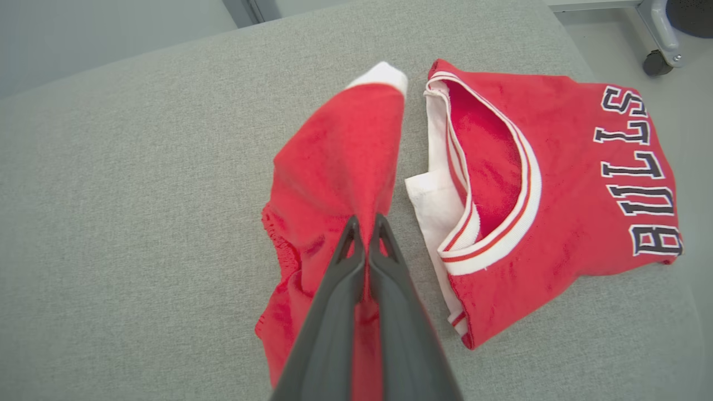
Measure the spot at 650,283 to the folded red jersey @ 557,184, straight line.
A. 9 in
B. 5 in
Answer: B
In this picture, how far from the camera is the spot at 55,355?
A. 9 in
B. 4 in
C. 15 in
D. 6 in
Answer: A
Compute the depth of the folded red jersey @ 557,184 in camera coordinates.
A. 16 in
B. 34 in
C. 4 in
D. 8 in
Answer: D
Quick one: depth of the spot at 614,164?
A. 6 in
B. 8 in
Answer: B
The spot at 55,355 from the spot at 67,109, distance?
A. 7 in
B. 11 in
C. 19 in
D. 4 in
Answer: B
